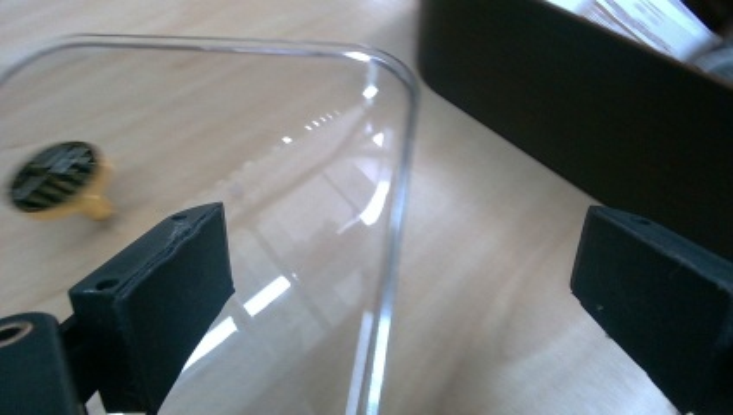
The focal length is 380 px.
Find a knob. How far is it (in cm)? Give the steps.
Position in the image: (61, 178)
Edges: (11, 180), (106, 180)
Span in pixels = 106 − 11 = 95 px
Physical span ≈ 3.3 cm
Distance from the camera = focal length × physical span / span in pixels = 380 × 3.3 / 95 = 13.2 cm
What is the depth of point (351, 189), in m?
0.164
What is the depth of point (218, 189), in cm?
16.9
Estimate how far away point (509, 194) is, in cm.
15.8
